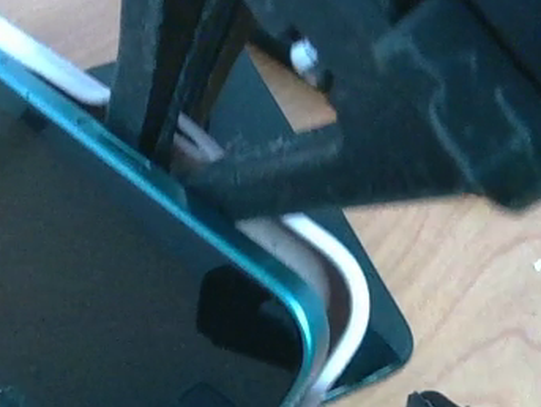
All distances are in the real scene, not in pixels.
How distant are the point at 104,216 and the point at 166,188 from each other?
0.014 meters

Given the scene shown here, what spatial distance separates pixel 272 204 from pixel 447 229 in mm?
150

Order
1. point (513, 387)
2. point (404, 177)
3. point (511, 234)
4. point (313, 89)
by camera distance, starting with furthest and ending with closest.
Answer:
point (313, 89)
point (511, 234)
point (513, 387)
point (404, 177)

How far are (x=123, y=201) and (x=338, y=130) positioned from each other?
0.138 feet

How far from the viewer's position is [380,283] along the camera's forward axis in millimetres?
204

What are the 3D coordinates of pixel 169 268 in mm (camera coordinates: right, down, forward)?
(-17, 11, 102)

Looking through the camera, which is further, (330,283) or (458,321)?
(458,321)

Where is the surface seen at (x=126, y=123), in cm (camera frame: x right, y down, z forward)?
(-2.6, -1.4, 10.9)

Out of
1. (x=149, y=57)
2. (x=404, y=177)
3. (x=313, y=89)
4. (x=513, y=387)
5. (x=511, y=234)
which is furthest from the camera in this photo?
(x=313, y=89)

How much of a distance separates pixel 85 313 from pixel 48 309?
0.011 meters

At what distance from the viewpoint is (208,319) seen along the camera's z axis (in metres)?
0.101

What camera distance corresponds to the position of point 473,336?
209 mm

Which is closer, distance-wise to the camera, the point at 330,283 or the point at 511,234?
the point at 330,283

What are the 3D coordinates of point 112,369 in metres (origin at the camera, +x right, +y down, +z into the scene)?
(-0.030, 0.032, 0.115)

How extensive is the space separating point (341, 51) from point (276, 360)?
49mm

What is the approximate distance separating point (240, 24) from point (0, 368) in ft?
0.296

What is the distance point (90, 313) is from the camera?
0.114 m

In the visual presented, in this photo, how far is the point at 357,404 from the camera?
0.190 meters

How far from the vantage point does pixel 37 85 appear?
11.5cm

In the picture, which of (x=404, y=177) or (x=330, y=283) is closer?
(x=404, y=177)

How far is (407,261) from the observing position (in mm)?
220

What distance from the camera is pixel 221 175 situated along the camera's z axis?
3.92 inches

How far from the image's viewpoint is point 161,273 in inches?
4.08
